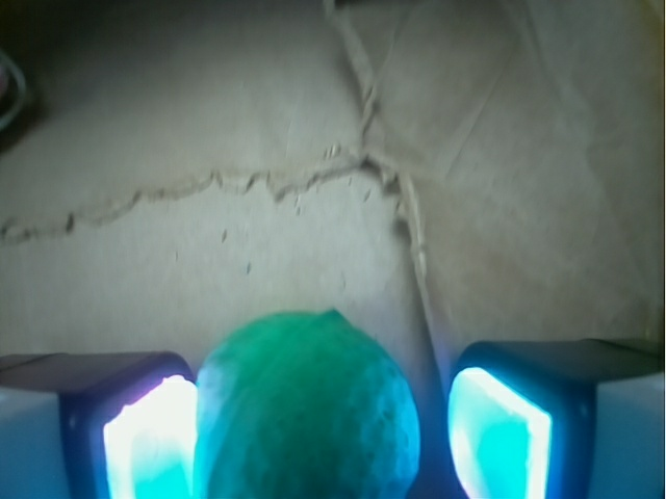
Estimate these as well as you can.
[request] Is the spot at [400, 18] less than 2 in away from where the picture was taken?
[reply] no
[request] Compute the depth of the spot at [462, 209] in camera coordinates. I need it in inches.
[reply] 3.8 in or so.
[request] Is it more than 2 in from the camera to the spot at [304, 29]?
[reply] yes
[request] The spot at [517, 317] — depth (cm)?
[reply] I'd say 8.9 cm.
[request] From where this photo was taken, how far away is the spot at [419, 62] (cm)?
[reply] I'd say 10.8 cm.
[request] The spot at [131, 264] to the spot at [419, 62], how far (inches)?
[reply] I get 4.3 in.
